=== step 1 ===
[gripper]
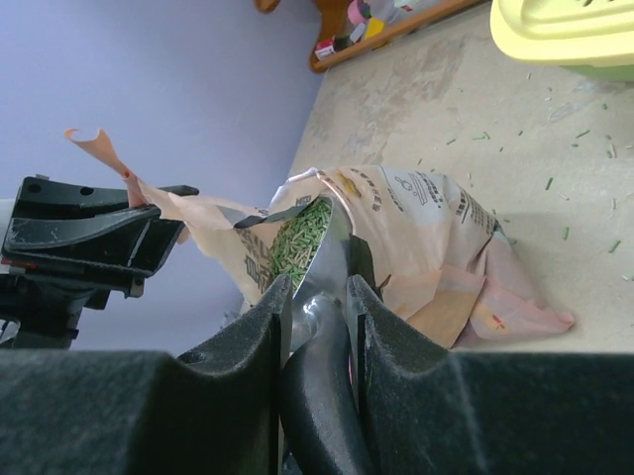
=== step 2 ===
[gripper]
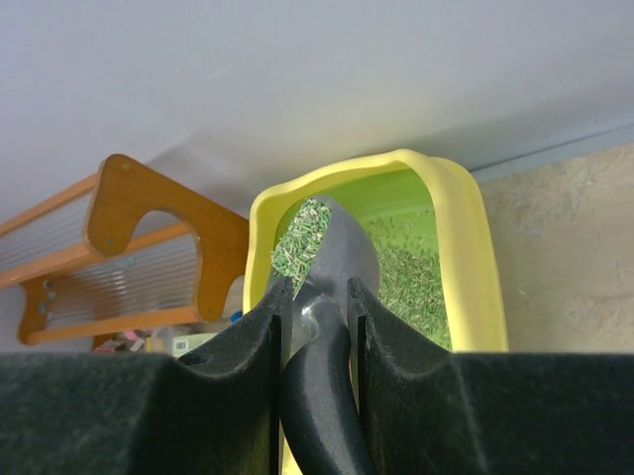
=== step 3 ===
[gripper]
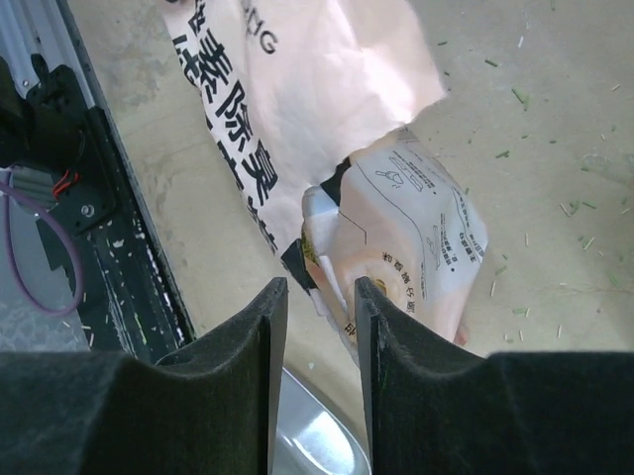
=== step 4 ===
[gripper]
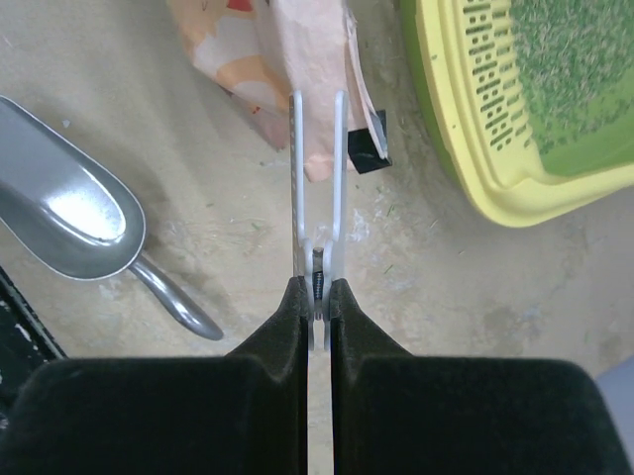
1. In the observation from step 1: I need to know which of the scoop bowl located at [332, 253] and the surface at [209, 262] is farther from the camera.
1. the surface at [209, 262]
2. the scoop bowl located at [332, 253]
1.
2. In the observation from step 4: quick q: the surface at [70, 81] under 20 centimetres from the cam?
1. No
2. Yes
1.
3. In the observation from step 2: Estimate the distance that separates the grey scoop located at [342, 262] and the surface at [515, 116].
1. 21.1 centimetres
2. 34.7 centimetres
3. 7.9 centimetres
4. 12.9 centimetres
2.
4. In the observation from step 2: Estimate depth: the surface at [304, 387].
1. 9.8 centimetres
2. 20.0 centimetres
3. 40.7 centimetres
1.
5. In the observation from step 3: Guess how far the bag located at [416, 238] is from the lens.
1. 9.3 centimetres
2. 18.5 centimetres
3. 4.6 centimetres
2.
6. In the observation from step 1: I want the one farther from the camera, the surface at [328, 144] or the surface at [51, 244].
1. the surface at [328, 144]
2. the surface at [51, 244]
1.
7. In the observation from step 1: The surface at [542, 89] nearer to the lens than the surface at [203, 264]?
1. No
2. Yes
2.
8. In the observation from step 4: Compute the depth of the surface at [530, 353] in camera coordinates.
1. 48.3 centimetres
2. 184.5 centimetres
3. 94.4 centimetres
1.
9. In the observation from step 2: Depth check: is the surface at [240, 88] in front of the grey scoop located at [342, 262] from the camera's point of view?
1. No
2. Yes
1.
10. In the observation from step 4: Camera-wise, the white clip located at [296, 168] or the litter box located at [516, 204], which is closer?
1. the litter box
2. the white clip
2.
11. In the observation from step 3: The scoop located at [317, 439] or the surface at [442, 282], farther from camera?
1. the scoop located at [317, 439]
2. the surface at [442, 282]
1.
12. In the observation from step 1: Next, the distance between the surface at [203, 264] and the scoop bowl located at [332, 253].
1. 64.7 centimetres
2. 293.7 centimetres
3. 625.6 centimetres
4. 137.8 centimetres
1.
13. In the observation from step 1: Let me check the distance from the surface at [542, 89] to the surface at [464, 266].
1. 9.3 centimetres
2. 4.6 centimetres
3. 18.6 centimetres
3.
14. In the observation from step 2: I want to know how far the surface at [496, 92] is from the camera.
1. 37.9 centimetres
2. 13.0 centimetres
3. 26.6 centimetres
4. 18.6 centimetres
1.
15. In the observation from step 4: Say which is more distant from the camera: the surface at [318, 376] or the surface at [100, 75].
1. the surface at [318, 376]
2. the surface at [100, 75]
1.
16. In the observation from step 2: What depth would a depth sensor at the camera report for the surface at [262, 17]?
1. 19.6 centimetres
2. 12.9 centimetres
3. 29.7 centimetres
3.
